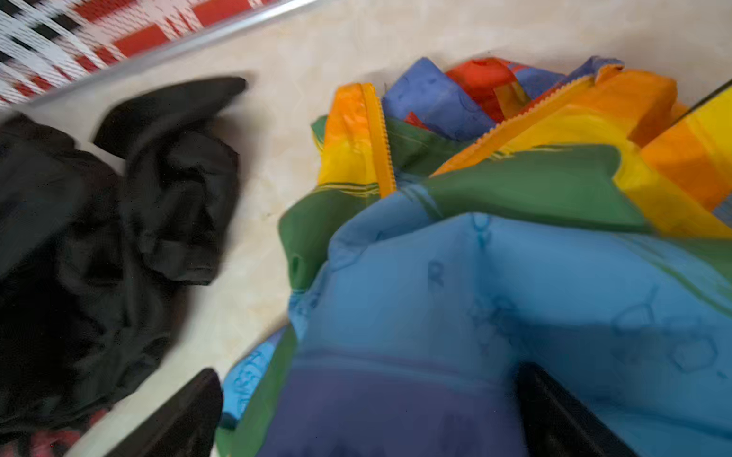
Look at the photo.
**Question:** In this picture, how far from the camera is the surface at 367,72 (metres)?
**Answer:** 0.245 m

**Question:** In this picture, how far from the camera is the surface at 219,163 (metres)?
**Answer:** 0.224 m

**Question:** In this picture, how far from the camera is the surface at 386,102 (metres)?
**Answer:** 0.210 m

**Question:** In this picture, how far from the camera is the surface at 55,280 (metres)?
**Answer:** 0.201 m

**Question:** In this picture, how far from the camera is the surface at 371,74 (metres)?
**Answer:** 0.243 m

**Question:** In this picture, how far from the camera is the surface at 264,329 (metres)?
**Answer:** 0.220 m

